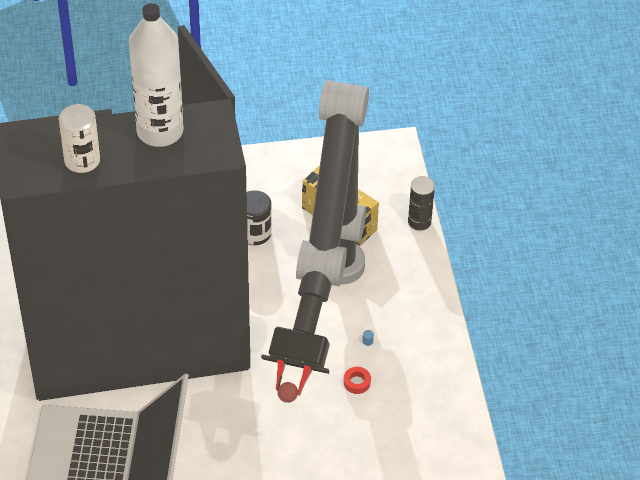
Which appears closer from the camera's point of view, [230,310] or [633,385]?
[230,310]

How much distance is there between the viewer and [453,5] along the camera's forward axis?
5.698 m

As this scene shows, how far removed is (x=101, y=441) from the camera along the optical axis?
3841 millimetres

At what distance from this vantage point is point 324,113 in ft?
12.005

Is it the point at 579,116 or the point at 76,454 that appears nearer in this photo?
the point at 76,454

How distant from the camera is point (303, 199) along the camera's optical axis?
4.229 m

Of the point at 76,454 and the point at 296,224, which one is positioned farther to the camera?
the point at 296,224

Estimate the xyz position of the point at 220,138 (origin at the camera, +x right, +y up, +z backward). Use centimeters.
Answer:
(-18.6, 19.0, -351.6)

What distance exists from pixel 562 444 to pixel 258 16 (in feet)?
5.624

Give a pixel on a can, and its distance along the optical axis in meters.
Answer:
(258, 217), 4.109 meters

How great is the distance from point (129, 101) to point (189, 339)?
1.713 m

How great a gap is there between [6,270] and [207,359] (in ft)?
1.760

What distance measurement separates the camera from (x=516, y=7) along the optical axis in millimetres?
5697

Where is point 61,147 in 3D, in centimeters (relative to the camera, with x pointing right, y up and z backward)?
(-48.2, 17.2, -349.5)

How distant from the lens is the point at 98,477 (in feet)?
12.418

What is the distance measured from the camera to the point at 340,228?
144.37 inches

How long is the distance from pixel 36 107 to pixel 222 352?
1734 mm

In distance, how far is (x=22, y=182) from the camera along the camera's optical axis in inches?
135.42
